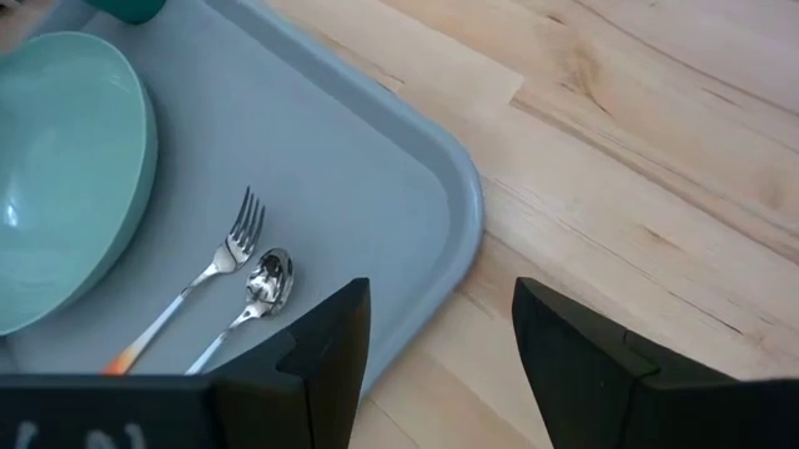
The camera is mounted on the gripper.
Please estimate the fingertips' distance from the bowl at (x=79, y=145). (Unit: centimetres)
roughly 42.8 cm
